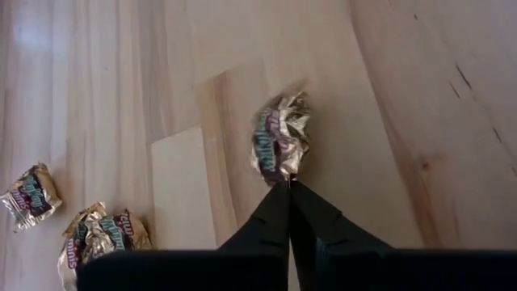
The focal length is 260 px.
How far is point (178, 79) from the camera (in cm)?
16.7
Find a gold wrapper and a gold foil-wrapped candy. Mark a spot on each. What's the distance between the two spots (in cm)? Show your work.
Gold wrapper: pixel (284, 175), depth ~ 10.9 cm
Gold foil-wrapped candy: pixel (281, 138), depth ~ 11.1 cm
Difference across the image ~ 1.6 cm
Depth difference = 11.1 - 10.9 = 0.2 cm
Straight-line distance = sqrt(difference across the image**2 + depth difference**2) = sqrt(1.6**2 + 0.2**2) = 1.6 cm
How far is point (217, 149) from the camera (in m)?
0.146
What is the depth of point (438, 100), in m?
0.102
